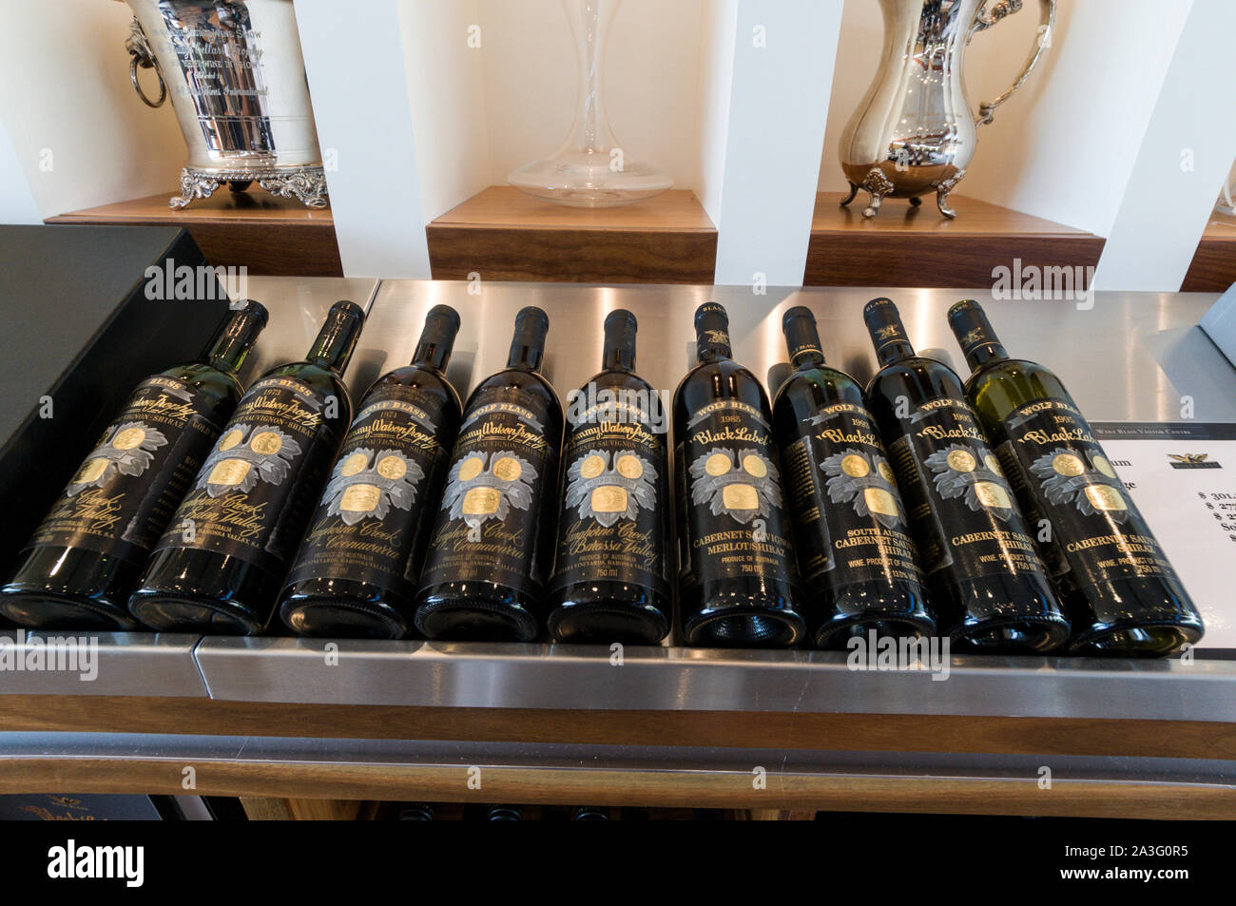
(1) Check whether the wine bottle at (959, 502) measures more than 3 cm from side to side. Yes or no?
Solution: yes
(2) the wooden shelf at (935, 243) vs the wine bottle at (959, 502), which is further away
Solution: the wooden shelf
(3) Can you estimate how far the bottle base at (193, 614) is from the wine bottle at (959, 502)? Roughly is fine.
Solution: approx. 47 cm
(4) Estimate the physical length of the bottle base at (193, 614) from the picture. Roughly is fine.
Solution: approx. 8 cm
(5) What is the true length of the wooden shelf at (935, 243), not its size in pixels? Roughly is fine.
Solution: approx. 29 cm
